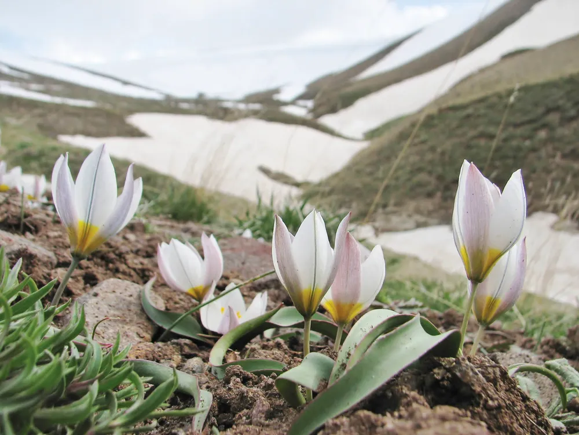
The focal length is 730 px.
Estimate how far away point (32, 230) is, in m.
0.512
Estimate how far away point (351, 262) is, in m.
0.305
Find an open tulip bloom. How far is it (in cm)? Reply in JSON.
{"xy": [485, 224], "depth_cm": 29.1}
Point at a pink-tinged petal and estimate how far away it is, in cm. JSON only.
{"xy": [475, 221], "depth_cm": 29.1}
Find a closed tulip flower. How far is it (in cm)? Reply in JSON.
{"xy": [354, 283], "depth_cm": 30.7}
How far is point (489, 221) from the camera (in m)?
0.291
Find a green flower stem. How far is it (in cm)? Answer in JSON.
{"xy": [212, 300], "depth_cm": 34.5}
